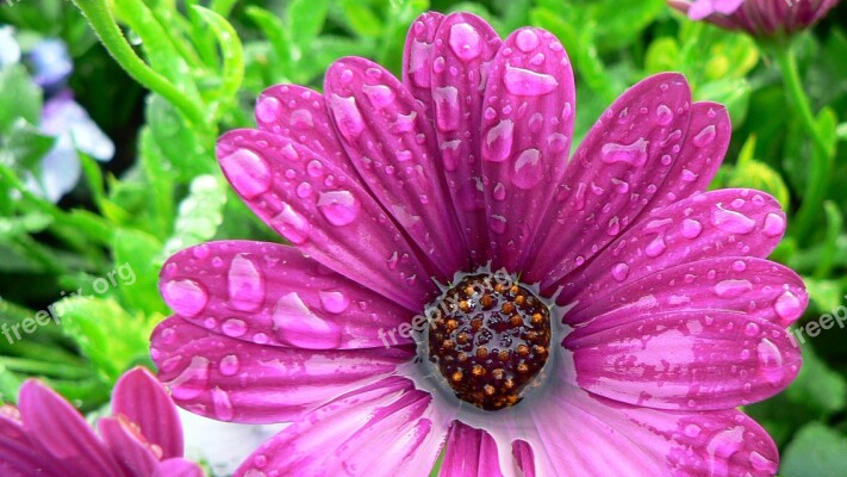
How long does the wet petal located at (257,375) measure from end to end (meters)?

~0.022 m

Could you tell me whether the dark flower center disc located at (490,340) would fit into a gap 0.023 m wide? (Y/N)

Y

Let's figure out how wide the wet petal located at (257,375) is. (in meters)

~0.007 m

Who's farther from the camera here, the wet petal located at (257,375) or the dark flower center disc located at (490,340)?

the dark flower center disc

